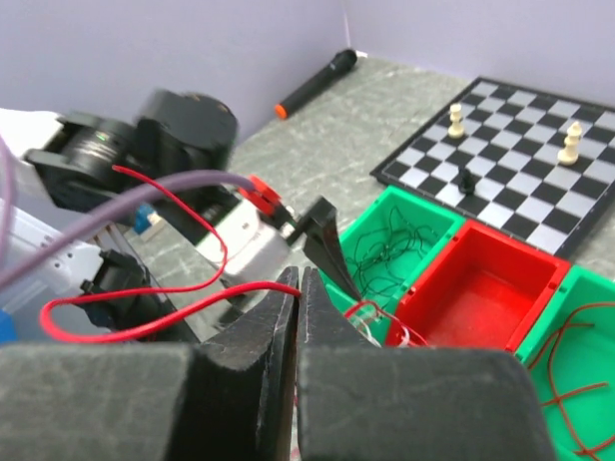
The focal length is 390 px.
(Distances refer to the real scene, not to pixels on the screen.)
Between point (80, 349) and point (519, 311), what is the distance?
516 mm

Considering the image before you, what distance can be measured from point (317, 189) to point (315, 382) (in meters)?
0.680

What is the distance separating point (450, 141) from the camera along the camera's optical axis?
65.4 centimetres

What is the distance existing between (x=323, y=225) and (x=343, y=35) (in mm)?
828

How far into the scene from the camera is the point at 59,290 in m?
0.489

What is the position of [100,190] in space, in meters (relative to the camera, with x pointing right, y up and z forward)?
(-0.165, 0.032, 0.314)

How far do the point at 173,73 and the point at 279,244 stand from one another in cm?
64.0

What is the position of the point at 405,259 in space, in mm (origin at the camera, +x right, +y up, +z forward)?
(139, -42, 553)

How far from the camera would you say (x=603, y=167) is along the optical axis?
0.534 metres

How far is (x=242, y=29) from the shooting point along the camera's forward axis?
31.54 inches

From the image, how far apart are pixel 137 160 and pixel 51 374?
29.9 centimetres

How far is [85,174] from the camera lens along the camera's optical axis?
11.95 inches

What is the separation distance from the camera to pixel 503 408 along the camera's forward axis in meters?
0.030

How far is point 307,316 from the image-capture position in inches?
3.73

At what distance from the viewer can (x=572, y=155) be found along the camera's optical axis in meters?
0.547

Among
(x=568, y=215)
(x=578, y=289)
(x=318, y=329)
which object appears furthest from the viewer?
(x=568, y=215)

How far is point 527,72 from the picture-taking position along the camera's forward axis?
2.233ft

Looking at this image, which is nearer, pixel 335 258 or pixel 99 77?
pixel 335 258

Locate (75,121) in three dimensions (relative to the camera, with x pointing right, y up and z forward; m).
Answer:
(-0.195, 0.092, 0.329)

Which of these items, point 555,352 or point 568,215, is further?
point 568,215

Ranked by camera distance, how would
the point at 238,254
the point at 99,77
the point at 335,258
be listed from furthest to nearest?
the point at 99,77, the point at 335,258, the point at 238,254

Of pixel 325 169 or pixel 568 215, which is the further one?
pixel 325 169

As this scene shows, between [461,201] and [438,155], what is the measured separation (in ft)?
0.360
